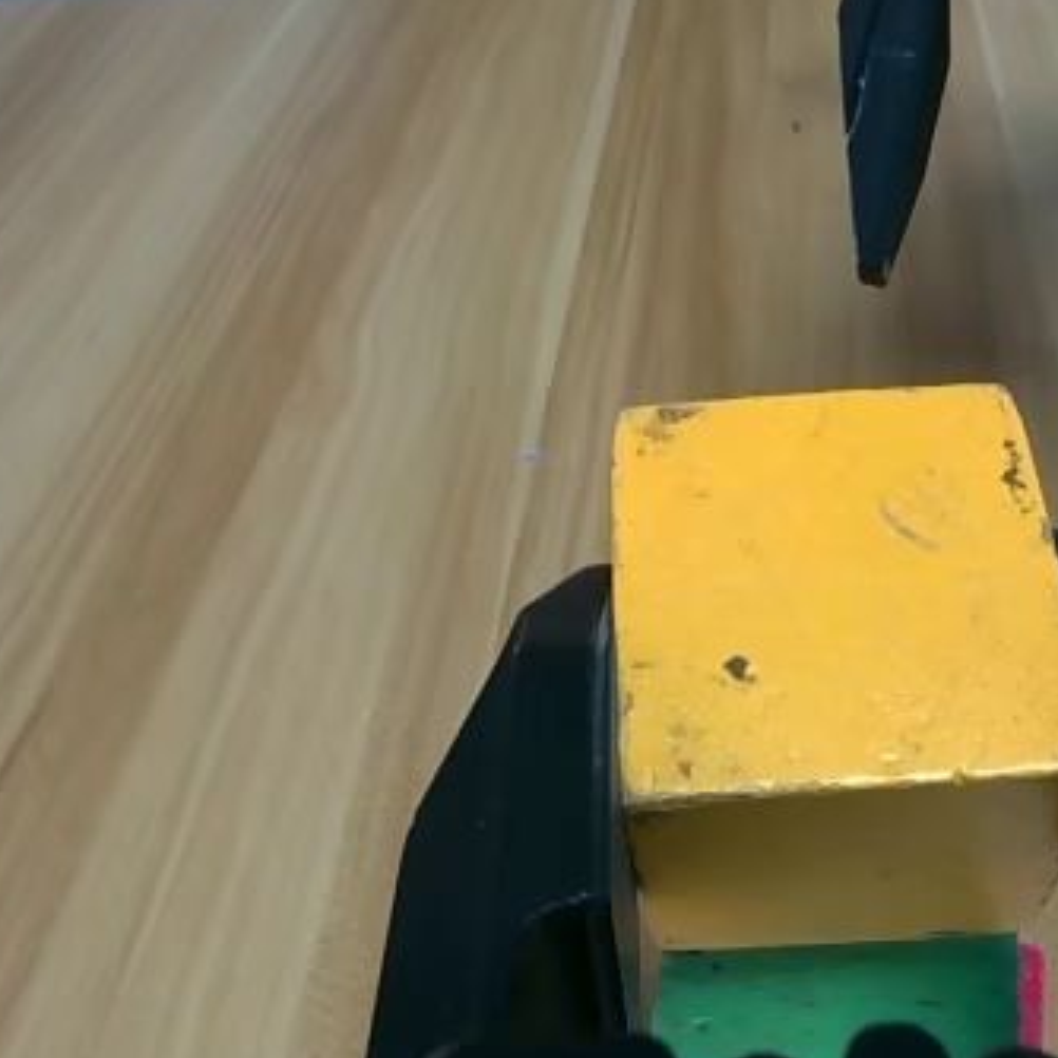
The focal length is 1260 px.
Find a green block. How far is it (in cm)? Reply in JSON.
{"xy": [799, 999], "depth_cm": 13.0}
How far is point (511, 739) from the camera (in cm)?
9.7
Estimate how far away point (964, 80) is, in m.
0.420
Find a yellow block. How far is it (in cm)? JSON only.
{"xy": [863, 758], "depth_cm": 10.2}
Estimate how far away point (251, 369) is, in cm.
36.0
